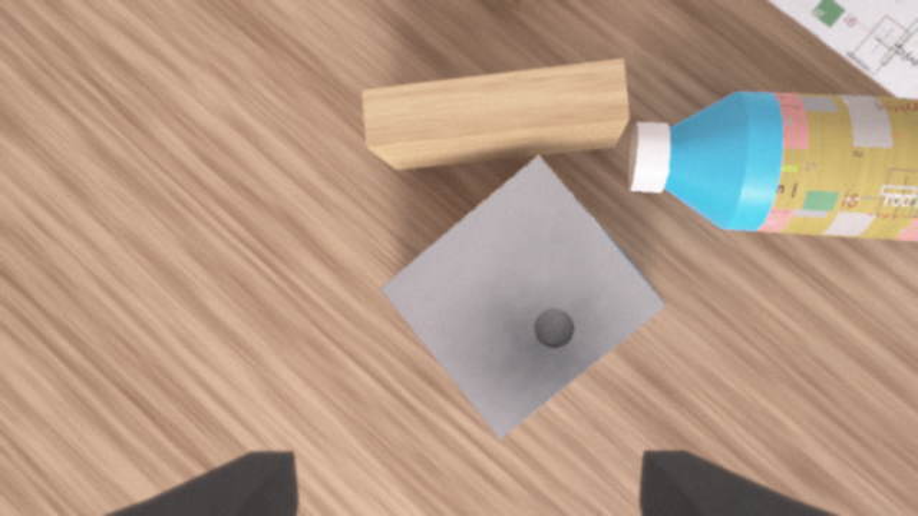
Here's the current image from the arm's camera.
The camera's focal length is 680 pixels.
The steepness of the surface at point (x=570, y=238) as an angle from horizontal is 0 degrees.
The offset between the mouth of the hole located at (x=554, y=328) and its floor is 2.1 centimeters.
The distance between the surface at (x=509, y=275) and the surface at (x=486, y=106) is 7.2 centimeters.
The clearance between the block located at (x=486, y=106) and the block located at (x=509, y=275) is 0.8 centimeters.
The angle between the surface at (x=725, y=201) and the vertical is 34 degrees.
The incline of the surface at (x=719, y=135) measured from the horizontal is 35 degrees.
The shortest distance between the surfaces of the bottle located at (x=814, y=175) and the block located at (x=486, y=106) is 0.6 centimeters.
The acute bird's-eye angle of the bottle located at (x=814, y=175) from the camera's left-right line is 4 degrees.
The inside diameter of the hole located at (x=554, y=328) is 1.7 centimeters.
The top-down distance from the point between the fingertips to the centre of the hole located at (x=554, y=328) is 1.9 centimeters.
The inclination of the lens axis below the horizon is 83 degrees.
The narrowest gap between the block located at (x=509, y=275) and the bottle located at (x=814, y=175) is 2.2 centimeters.
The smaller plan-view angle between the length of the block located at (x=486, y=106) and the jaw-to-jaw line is 4 degrees.
